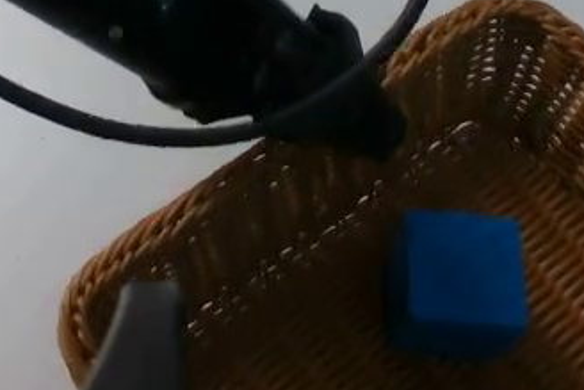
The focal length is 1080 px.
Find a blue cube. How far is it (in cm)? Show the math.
Pixel: (454, 273)
Opposite edges: (457, 212), (457, 358)
Size in the image = 358 - 212 = 146 px
Physical size ≈ 6.8 cm
Distance from the camera = focal length · physical size / size in the image = 1080 · 6.8 / 146 = 50.3 cm
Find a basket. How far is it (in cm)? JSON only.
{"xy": [535, 130], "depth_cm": 56.4}
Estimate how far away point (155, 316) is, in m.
0.10
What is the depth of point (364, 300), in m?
0.52
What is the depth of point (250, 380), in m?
0.50
